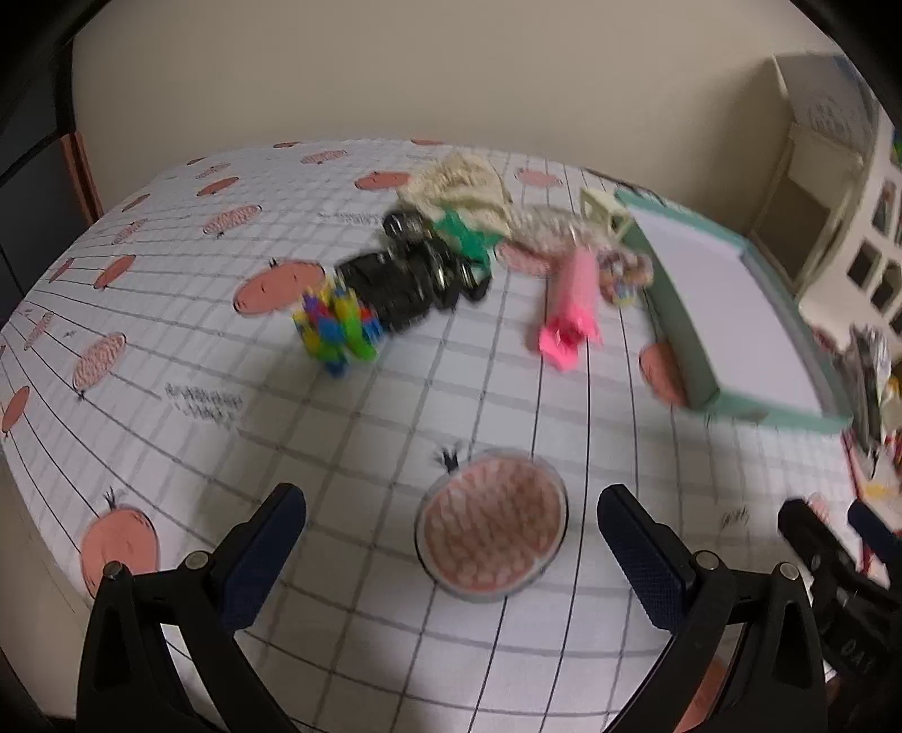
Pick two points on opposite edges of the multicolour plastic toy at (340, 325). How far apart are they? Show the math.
True span ≈ 3.9 cm
Edges: (304, 344), (370, 310)
Span in the image = √((370 - 304)² + (344 - 310)²) = 74 px
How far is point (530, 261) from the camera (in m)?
0.256
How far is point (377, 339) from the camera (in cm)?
17.9
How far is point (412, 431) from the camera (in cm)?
16.4
